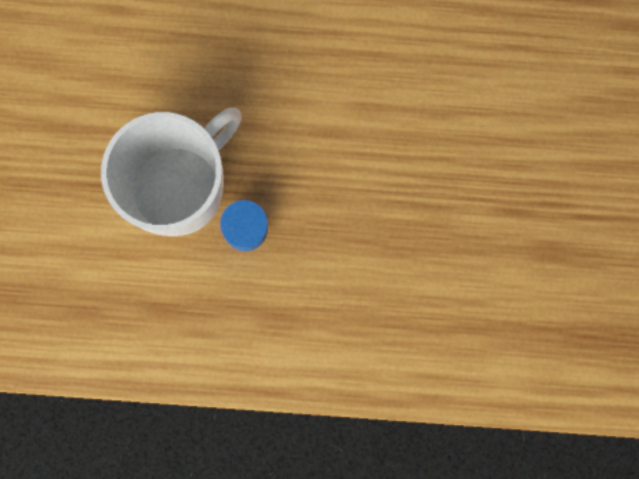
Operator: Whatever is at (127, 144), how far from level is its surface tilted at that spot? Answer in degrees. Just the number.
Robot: 88
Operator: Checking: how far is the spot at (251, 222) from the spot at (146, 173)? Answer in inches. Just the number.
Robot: 4
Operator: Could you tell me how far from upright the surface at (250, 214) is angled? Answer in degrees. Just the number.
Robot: 90
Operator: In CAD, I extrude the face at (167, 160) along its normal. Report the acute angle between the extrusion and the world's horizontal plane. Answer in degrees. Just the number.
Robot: 90
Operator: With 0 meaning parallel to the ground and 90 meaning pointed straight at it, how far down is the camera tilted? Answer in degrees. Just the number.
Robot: 83
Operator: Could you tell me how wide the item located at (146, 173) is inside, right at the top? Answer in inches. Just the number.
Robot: 3
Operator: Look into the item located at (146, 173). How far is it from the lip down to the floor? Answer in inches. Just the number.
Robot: 3
